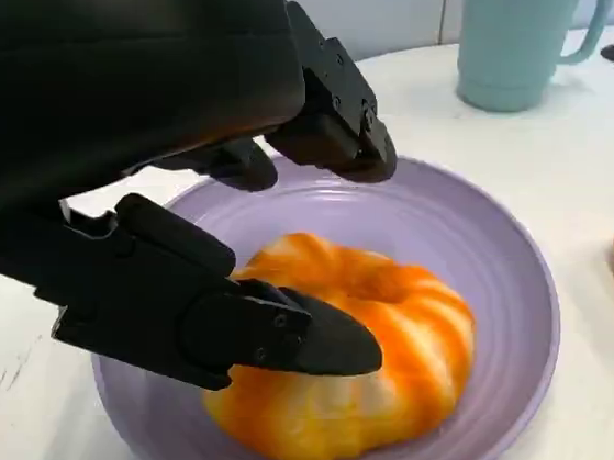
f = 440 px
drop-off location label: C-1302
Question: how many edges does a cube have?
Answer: A cube has 12 edges.

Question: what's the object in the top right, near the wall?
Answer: It's a light teal mug with a handle.

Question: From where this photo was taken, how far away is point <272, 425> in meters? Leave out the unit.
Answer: 0.135

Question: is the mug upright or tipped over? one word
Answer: Upright

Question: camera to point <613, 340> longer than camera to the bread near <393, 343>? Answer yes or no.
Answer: Yes.

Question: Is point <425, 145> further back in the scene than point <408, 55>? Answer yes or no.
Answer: No.

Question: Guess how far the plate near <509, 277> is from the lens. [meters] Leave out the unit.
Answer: 0.194

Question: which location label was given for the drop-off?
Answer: C-1302

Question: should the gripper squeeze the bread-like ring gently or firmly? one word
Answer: Gently

